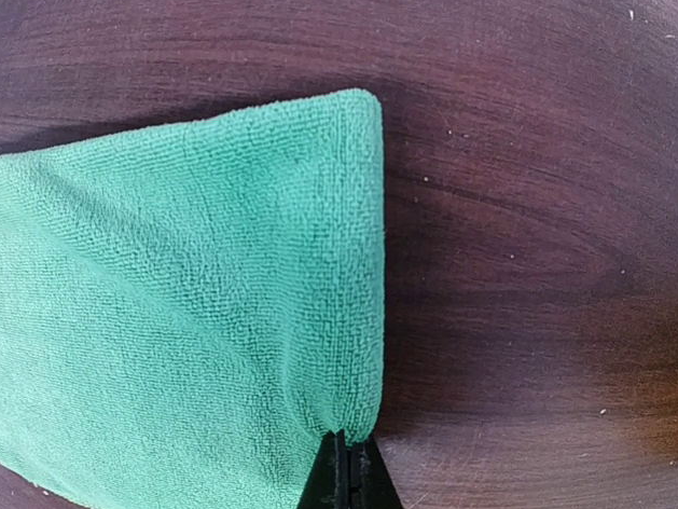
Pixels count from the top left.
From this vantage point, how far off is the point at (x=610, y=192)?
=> Looks like 4.0in.
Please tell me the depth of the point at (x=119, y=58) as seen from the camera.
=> About 4.2in.
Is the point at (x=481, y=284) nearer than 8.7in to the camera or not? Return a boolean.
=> True
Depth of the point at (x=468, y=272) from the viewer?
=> Close to 4.2in.
